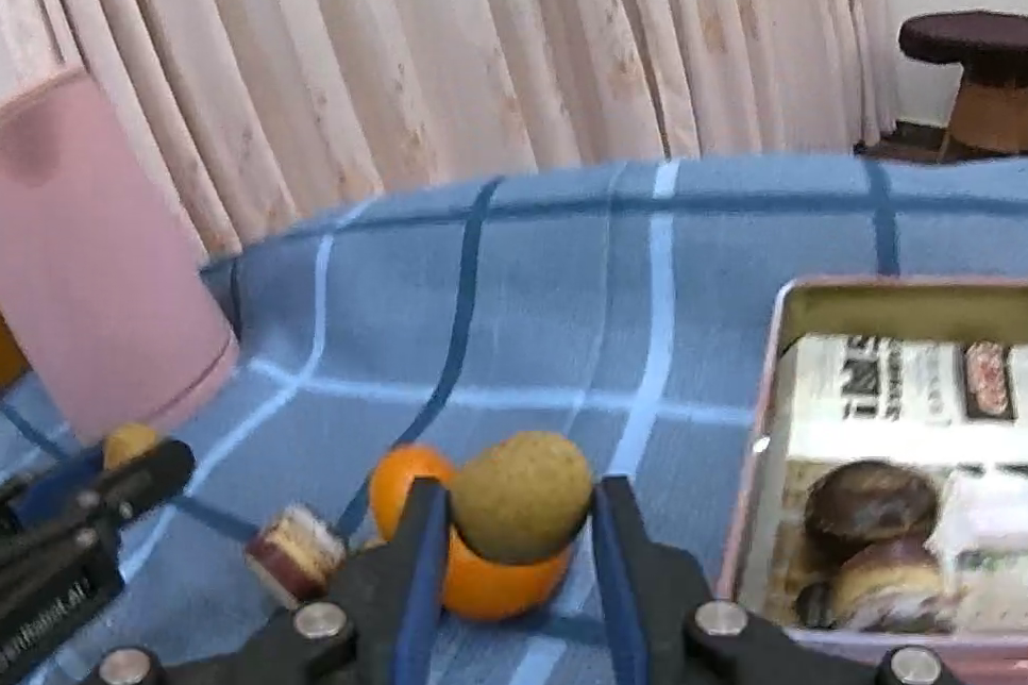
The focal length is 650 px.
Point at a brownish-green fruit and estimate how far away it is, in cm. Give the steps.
Position in the image: (519, 500)
Edge pixels: (459, 534), (588, 467)
Size in pixels = √((588 − 459)² + (534 − 467)²) = 145 px
Physical size ≈ 2.6 cm
Depth = focal length × physical size ÷ size in pixels = 650 × 2.6 ÷ 145 = 11.7 cm
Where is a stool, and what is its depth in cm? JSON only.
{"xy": [1009, 54], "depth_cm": 126.1}
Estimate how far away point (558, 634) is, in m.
0.187
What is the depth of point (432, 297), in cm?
34.8
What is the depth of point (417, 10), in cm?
106.7
